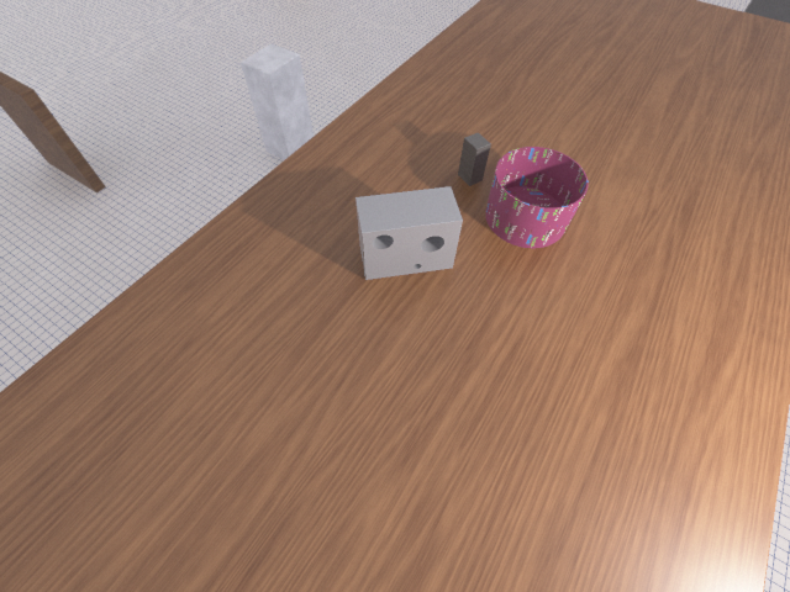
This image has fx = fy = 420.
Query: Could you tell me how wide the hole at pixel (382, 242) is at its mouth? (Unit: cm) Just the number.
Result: 2.7
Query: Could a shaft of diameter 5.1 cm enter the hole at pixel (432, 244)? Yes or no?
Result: no
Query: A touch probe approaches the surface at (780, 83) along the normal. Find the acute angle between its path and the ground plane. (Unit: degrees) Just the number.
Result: 90
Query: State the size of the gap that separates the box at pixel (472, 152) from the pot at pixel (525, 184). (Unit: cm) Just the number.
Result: 3.7
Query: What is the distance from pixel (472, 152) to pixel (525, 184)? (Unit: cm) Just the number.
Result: 10.6
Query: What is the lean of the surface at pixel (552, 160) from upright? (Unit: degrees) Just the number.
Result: 0
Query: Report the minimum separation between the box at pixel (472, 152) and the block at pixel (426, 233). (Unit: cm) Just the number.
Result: 11.9
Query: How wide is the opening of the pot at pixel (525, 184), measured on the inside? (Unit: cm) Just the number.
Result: 12.3
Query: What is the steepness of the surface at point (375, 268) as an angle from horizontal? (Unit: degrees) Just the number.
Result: 90
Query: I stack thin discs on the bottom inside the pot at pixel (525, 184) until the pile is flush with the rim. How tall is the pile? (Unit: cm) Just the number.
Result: 7.4
